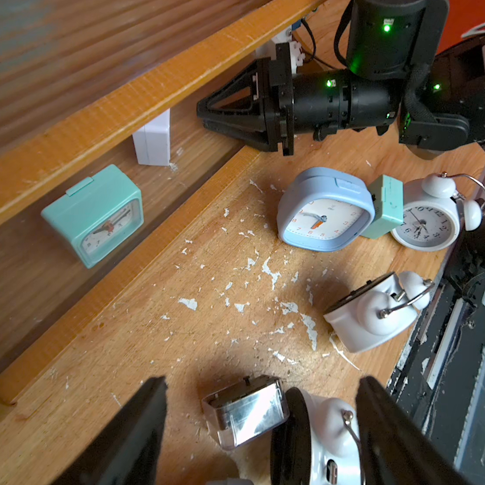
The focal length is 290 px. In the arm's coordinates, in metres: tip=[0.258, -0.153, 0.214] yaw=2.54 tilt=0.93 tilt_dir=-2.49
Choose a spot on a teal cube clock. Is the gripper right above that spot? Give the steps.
Teal cube clock: pixel (97, 213)
Where the gripper would land: (174, 367)
Gap right in the image ≈ -0.073 m
Gap up in the image ≈ 0.096 m
Image right, in the arm's axes = (cos(yaw), sin(yaw)) = (cos(2.54), sin(2.54)) = (-0.824, 0.566)
Image up, in the arm's axes = (-sin(yaw), cos(yaw)) = (-0.566, -0.824)
Move = gap right × image right + gap up × image up = -0.073 × (-0.824, 0.566) + 0.096 × (-0.566, -0.824) = (0.006, -0.120) m
Target = tip + move = (0.258, -0.153) + (0.006, -0.120) = (0.264, -0.273) m
Length of the move = √(0.006² + (-0.120)²) = 0.120 m
Lined up (within 0.02 m)? 0.120 ≥ 0.02, so no
